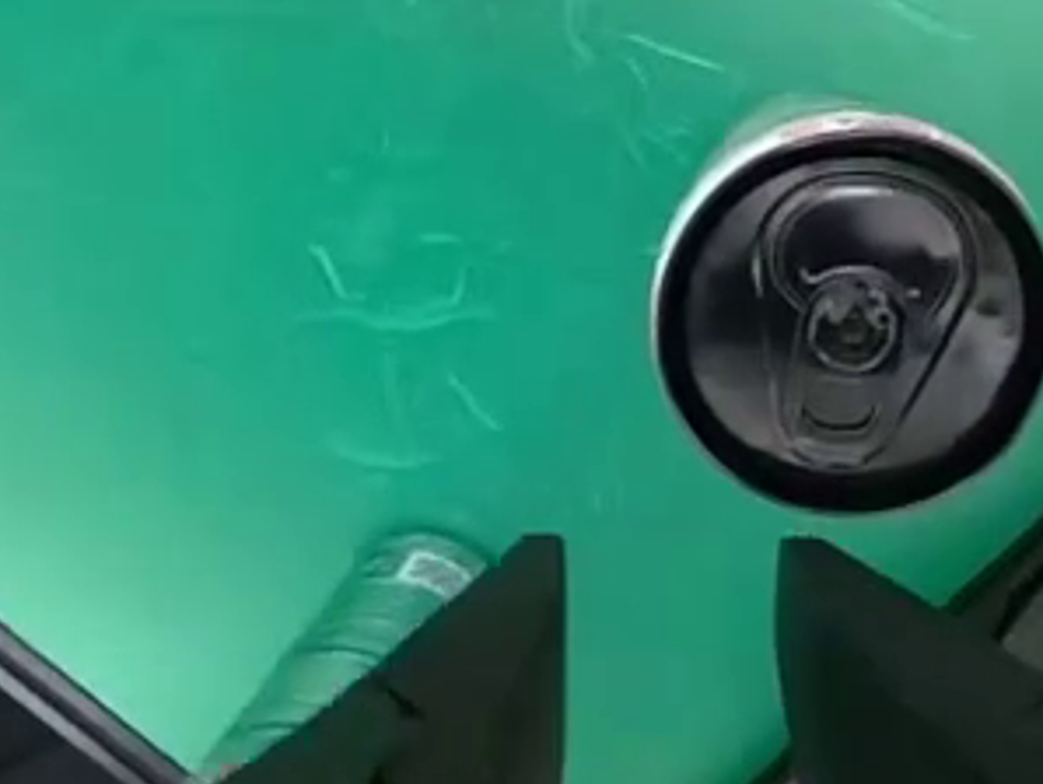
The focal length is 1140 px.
<question>Which way must the dark can at [855, 295] move to reach the green can at [411, 572], left or right?
(a) left
(b) right</question>
<answer>a</answer>
<question>Is the dark can at [855, 295] narrower than a width of 5 in?
(a) No
(b) Yes</question>
<answer>b</answer>
<question>Regarding the picture, is the dark can at [855, 295] down or up from the green can at [411, 572]?
(a) down
(b) up</question>
<answer>b</answer>
<question>Is the green can at [411, 572] a place that the dark can at [855, 295] reaches by moving closer to the camera or farther from the camera?
(a) farther
(b) closer</question>
<answer>a</answer>
